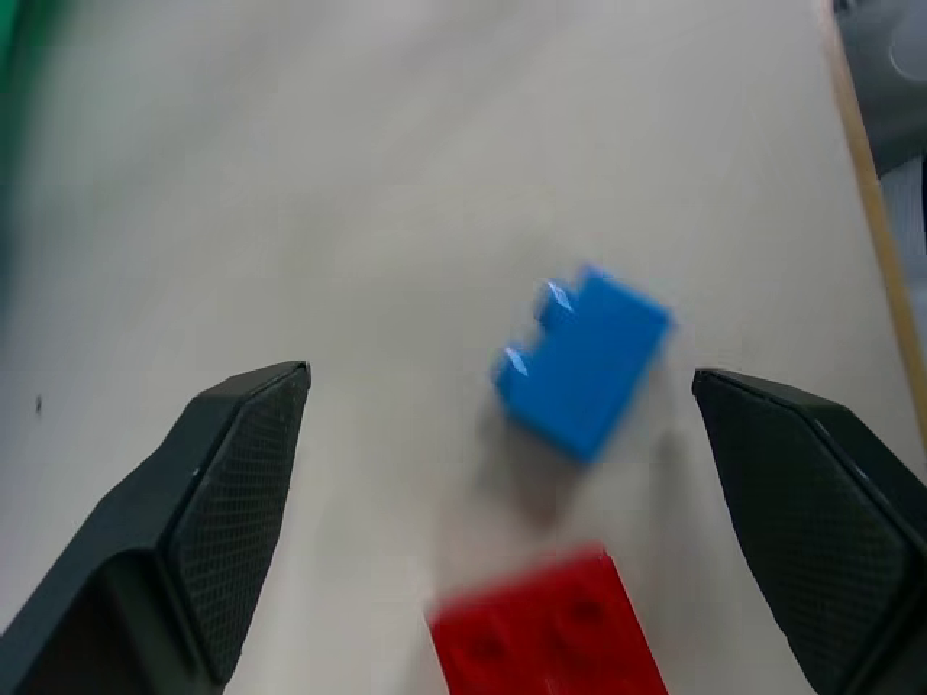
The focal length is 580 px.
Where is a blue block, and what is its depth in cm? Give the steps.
Position in the image: (582, 364)
Endpoints: (534, 434), (622, 285)
Span in pixels = sqrt((622 - 534)^2 + (434 - 285)^2) = 173 px
True span ≈ 3.4 cm
Distance = focal length * true span / span in pixels = 580 * 3.4 / 173 = 11.4 cm
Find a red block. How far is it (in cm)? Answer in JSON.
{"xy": [551, 637], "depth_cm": 8.9}
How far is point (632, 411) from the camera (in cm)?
11.5
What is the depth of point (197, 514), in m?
0.062
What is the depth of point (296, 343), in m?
0.131
